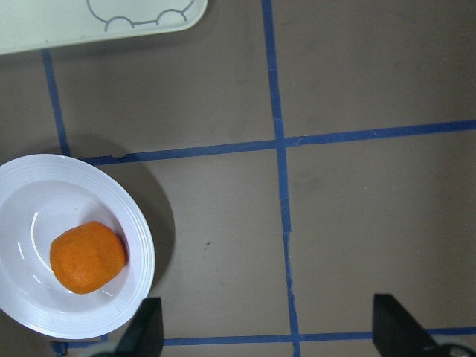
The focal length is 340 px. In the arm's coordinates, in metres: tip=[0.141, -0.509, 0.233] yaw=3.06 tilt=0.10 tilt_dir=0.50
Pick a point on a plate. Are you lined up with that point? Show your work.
Plate: pixel (52, 193)
Where the gripper would land: (267, 199)
Offset right in the image: about -0.246 m
Offset up in the image: about 0.011 m
Image right, in the arm's axes = (cos(yaw), sin(yaw)) = (cos(3.06), sin(3.06)) = (-0.997, 0.082)
Image up, in the arm's axes = (-sin(yaw), cos(yaw)) = (-0.082, -0.997)
Move = offset right * image right + offset up * image up = -0.246 * (-0.997, 0.082) + 0.011 * (-0.082, -0.997) = (0.244, -0.031) m
Goal = tip + move = (0.141, -0.509) + (0.244, -0.031) = (0.385, -0.540) m
Length of the move = sqrt(0.244^2 + (-0.031)^2) = 0.246 m
Lined up (within 0.02 m)? 0.246 >= 0.02, so no
